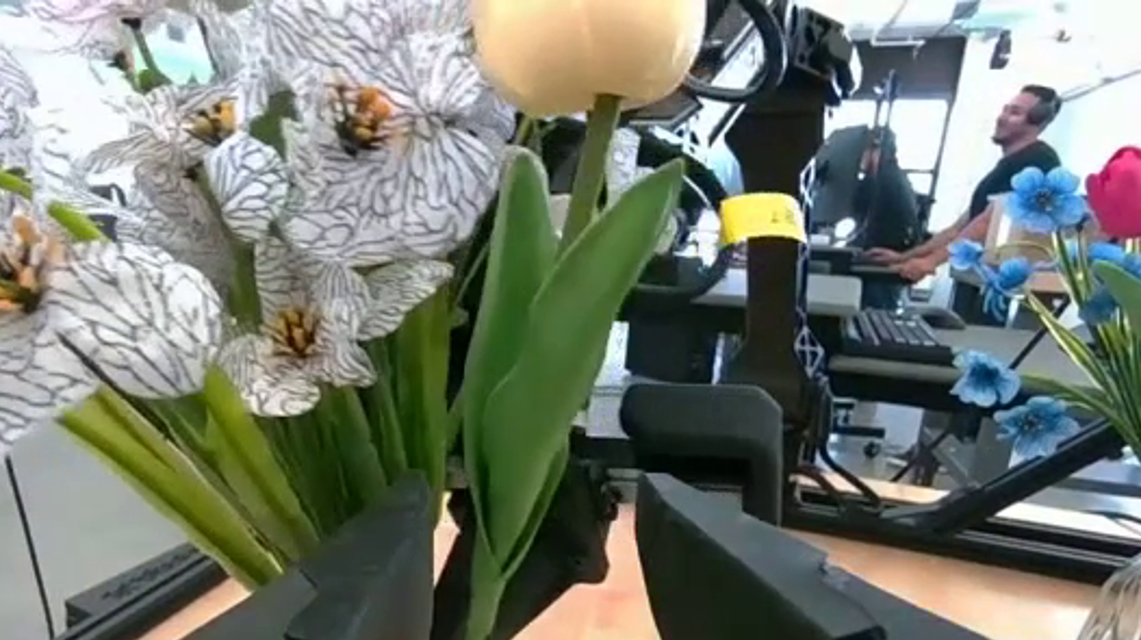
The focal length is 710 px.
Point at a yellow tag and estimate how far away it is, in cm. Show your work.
Position in the image: (760, 215)
Edge pixels: (722, 220), (802, 216)
Span in pixels = sqrt((802 - 722)**2 + (220 - 216)**2) = 80 px
Actual span ~ 5.8 cm
Depth = focal length * actual span / span in pixels = 710 * 5.8 / 80 = 51.5 cm
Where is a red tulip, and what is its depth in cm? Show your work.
Position in the image: (1122, 187)
Edge pixels: (1122, 148), (1122, 237)
Span in pixels = 237 - 148 = 89 px
Actual span ~ 4.4 cm
Depth = focal length * actual span / span in pixels = 710 * 4.4 / 89 = 35.1 cm
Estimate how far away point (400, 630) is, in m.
0.078
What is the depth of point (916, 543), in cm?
61.9
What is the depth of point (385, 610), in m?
0.071
